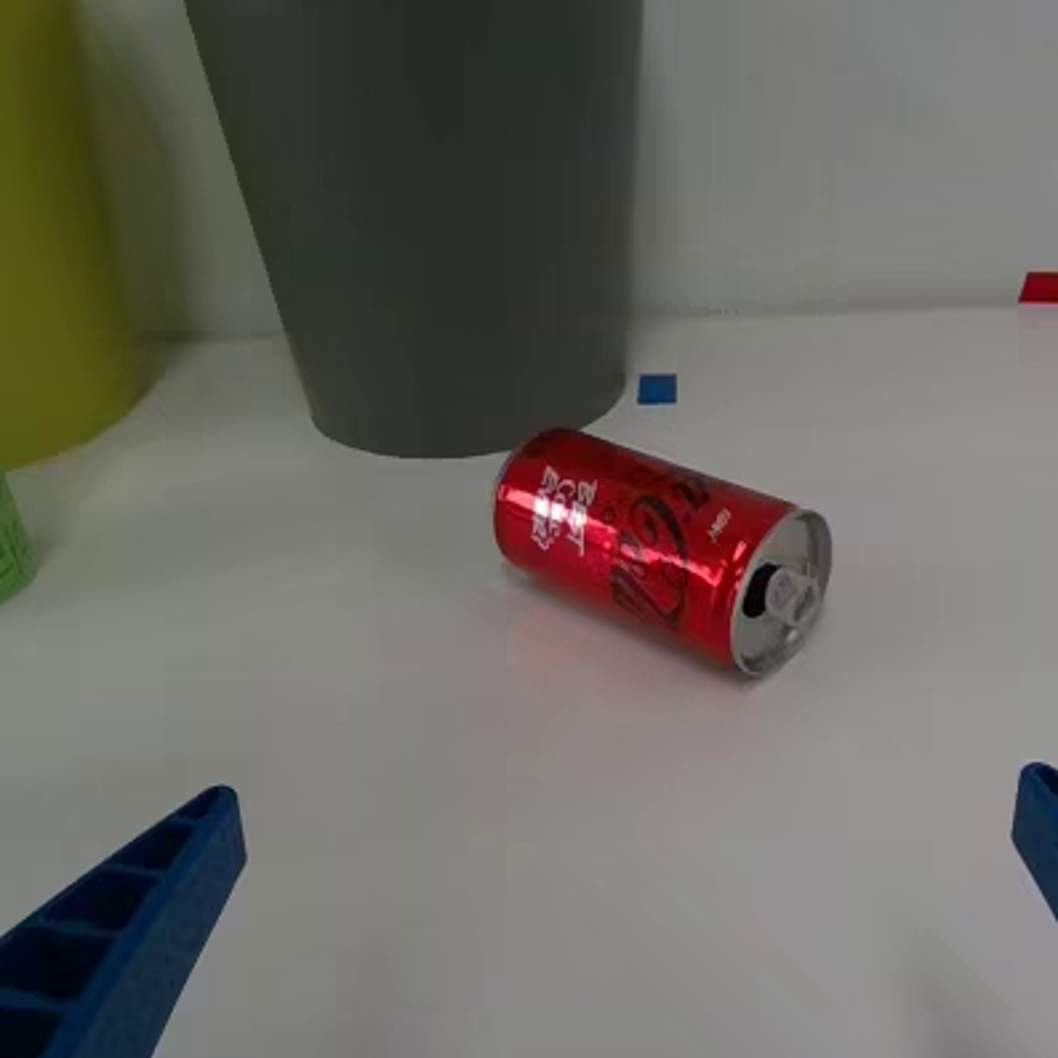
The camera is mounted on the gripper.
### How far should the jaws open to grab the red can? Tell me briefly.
It's about 51 mm across.

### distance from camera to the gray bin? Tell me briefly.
It's about 391 mm away.

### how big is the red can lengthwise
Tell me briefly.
Around 115 mm, longest side.

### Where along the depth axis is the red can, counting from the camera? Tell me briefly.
Looks like 313 mm.

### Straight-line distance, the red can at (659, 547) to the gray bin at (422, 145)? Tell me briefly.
roughly 188 mm

